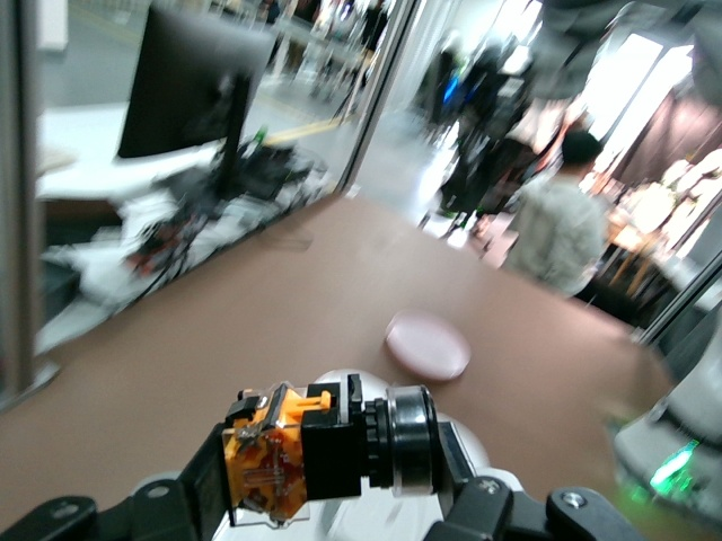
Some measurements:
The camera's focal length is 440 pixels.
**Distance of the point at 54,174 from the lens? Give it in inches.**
I'd estimate 37.7 in.

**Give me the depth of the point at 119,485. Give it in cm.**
Roughly 49.6 cm.

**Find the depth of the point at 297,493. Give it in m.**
0.132 m or so.

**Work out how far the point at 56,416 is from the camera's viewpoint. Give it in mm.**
The camera is 533 mm from the point at 56,416.

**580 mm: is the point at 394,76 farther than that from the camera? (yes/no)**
yes

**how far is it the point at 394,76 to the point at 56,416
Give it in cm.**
About 121.4 cm, straight-line.

